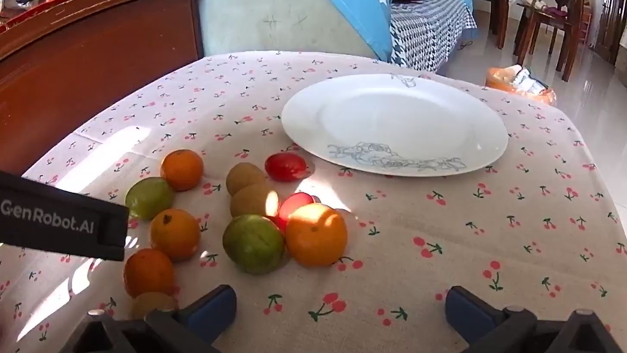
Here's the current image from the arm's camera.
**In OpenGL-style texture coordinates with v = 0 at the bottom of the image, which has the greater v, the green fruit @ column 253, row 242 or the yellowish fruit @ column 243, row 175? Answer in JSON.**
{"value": "the yellowish fruit"}

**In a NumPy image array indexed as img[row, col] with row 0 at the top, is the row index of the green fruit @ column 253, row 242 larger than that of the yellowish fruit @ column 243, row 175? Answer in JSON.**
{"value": "yes"}

